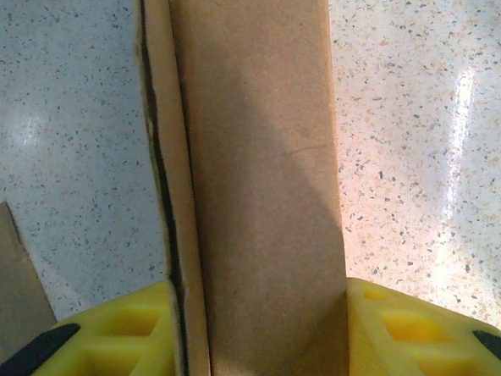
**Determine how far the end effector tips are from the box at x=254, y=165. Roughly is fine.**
4cm

